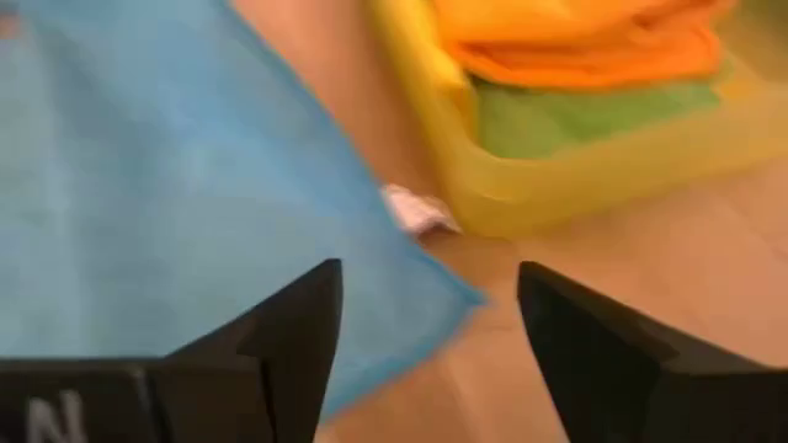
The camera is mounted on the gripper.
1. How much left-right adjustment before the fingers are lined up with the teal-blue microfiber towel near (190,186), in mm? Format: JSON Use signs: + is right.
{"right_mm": -117}
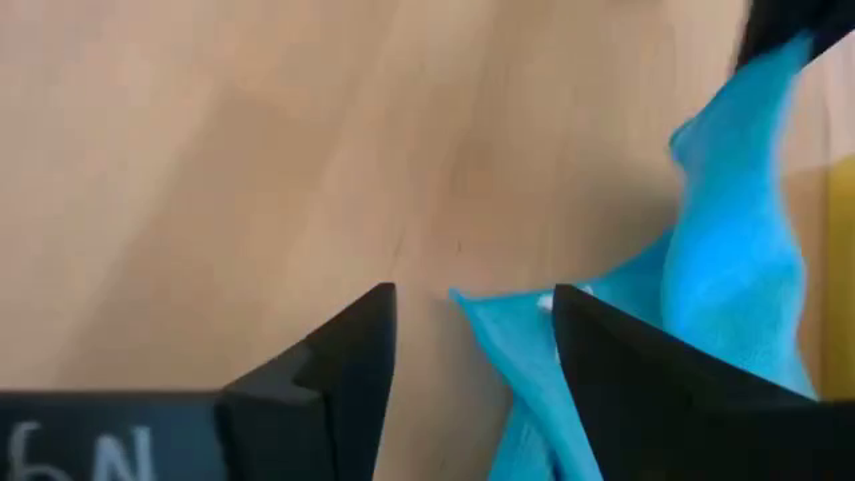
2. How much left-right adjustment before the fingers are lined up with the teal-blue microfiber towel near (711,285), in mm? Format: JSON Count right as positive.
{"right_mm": 92}
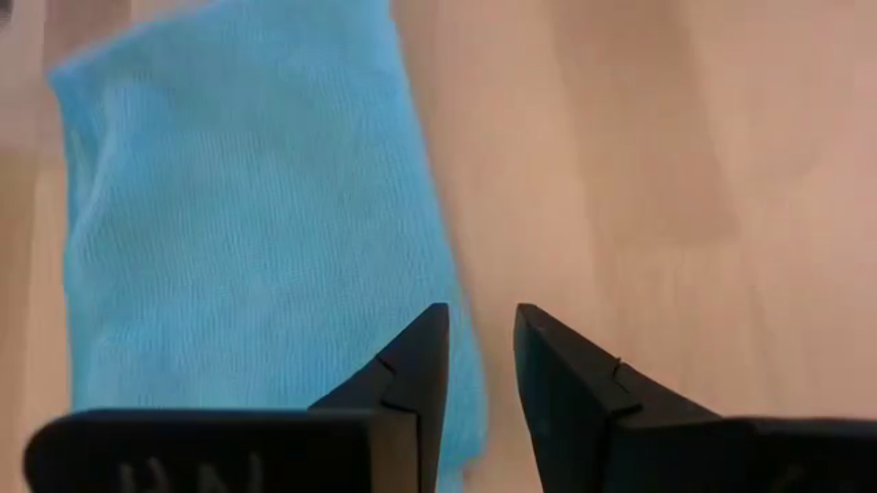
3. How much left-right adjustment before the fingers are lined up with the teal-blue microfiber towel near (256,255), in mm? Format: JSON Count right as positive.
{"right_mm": -80}
